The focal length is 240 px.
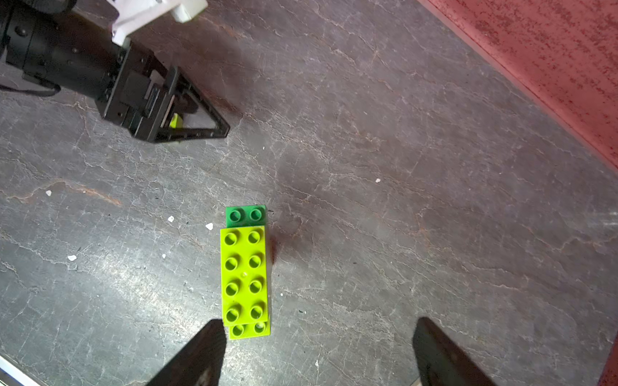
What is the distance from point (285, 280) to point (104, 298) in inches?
8.46

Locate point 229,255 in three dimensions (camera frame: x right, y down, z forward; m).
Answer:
(-0.056, 0.041, 0.174)

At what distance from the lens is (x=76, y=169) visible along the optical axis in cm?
31.5

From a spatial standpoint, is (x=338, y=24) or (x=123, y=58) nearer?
(x=123, y=58)

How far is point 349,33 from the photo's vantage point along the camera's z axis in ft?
1.265

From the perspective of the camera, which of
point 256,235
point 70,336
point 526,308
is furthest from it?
point 526,308

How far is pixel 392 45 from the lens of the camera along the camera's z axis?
392 mm

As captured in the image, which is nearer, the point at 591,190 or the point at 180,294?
the point at 180,294

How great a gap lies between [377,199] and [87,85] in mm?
332

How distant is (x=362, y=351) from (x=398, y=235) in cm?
15.7

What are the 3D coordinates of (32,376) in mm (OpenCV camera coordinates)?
(-309, 192, 281)

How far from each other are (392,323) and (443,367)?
29.7 centimetres

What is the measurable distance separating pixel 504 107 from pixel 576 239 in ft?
0.770

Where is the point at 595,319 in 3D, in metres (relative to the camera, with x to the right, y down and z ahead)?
(0.457, 0.189, 0.371)

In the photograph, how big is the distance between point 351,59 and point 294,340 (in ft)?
1.274

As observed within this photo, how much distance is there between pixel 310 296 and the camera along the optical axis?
12.88 inches

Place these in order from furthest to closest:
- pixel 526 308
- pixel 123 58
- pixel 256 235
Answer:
pixel 526 308, pixel 123 58, pixel 256 235

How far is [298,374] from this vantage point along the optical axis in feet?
1.026

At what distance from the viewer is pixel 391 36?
1.293 feet

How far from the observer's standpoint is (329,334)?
0.324 m

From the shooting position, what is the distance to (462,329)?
1.132 ft

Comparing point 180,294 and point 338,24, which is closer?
point 180,294

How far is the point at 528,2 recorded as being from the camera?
342 mm
